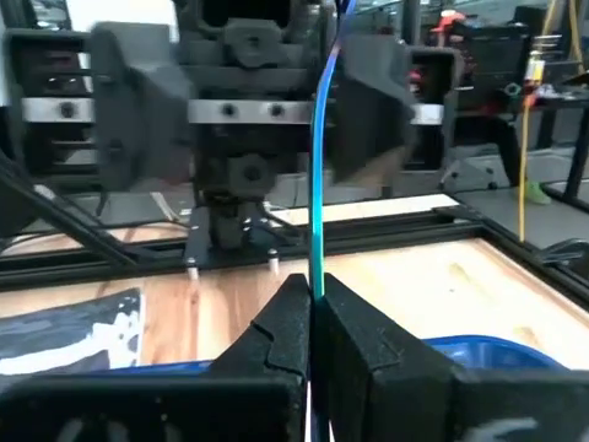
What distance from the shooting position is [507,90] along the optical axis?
2050 millimetres

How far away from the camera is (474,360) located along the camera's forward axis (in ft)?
1.145

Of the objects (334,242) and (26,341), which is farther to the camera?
(334,242)

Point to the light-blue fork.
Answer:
(318, 160)

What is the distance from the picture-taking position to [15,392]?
0.110 feet

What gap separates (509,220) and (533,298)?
2436 mm

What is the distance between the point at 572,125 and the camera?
3.830 m

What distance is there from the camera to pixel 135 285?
1.623 feet

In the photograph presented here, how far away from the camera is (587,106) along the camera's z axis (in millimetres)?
2258

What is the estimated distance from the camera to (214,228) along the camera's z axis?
53.2 centimetres

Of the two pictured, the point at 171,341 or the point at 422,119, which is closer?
the point at 422,119

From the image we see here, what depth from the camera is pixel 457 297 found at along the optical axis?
45.6cm

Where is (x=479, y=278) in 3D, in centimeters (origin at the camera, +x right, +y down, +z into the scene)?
(22.3, 6.9, 49.2)

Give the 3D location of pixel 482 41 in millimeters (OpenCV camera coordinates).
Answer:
(907, -868, 1958)

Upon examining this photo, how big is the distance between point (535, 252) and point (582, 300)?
0.261ft

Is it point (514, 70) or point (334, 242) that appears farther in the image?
point (514, 70)

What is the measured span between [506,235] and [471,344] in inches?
10.38

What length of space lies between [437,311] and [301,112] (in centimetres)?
33.3
